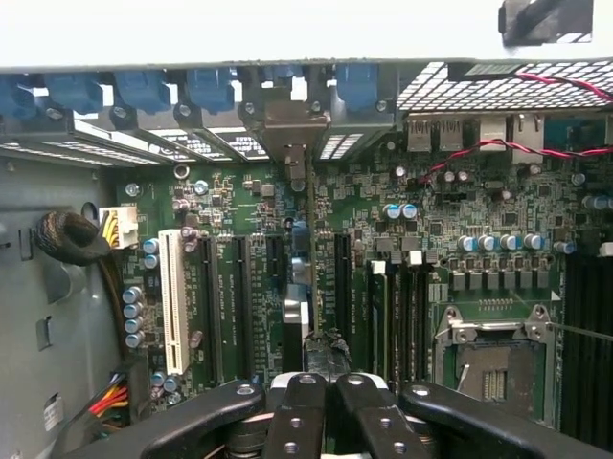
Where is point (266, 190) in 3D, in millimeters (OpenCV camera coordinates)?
(-23, -26, 227)

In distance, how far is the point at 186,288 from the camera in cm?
23.2

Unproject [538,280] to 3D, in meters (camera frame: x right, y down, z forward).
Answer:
(0.143, 0.029, 0.229)

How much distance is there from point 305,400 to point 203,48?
85 mm

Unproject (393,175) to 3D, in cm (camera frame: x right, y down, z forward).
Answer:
(5.3, -3.5, 22.7)

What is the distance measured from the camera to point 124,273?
0.757ft

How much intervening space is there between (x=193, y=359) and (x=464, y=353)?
169mm

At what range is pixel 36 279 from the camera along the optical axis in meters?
0.17

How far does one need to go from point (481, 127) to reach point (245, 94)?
139 mm

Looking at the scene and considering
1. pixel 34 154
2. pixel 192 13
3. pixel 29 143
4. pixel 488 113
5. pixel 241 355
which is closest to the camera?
pixel 192 13

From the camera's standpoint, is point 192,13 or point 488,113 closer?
point 192,13

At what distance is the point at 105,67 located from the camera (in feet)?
0.26

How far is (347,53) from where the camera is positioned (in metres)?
0.08

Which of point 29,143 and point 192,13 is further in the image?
point 29,143

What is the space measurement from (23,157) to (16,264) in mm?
45

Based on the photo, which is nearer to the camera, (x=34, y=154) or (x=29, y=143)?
(x=29, y=143)

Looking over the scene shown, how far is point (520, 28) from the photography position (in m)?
0.08

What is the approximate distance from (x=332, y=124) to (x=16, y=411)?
173mm

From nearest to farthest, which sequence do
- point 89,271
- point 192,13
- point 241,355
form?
point 192,13, point 89,271, point 241,355

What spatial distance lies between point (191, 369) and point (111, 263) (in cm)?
8.2

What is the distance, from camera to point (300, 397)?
96 mm

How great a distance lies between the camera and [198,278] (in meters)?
0.23

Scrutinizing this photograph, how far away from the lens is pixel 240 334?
0.23 meters
